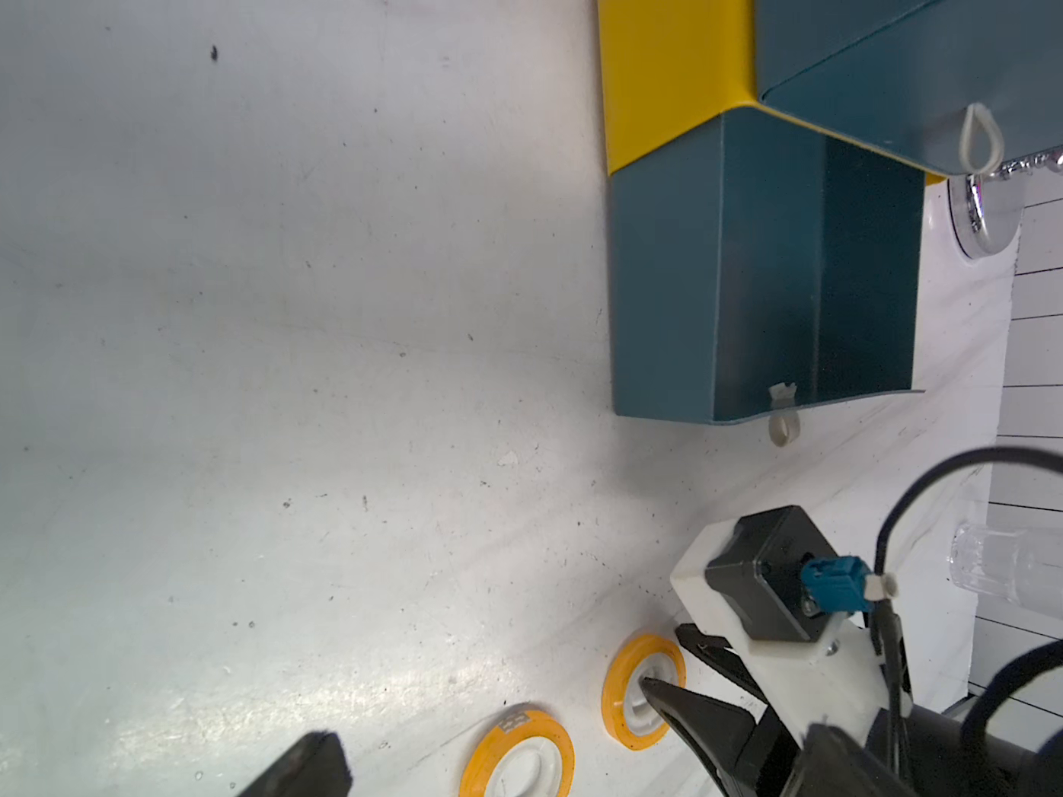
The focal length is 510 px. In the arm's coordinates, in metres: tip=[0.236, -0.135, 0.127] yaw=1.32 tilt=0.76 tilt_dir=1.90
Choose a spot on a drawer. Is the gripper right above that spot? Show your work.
Drawer: pixel (1023, 58)
Spot straight below the gripper: (360, 588)
Gap right in the picture ≈ 0.157 m
Gap up in the picture ≈ 0.158 m
Picture right, in the arm's axes = (cos(yaw), sin(yaw)) = (cos(1.32), sin(1.32)) = (0.248, 0.969)
Picture up, in the arm's axes = (-sin(yaw), cos(yaw)) = (-0.969, 0.248)
Move = gap right * picture right + gap up * picture up = 0.157 * (0.248, 0.969) + 0.158 * (-0.969, 0.248) = (-0.114, 0.191) m
Target = tip + move = (0.236, -0.135) + (-0.114, 0.191) = (0.122, 0.056) m
Distance to move = sqrt((-0.114)^2 + 0.191^2) = 0.222 m
Lined up (within 0.02 m)? 0.222 >= 0.02, so no
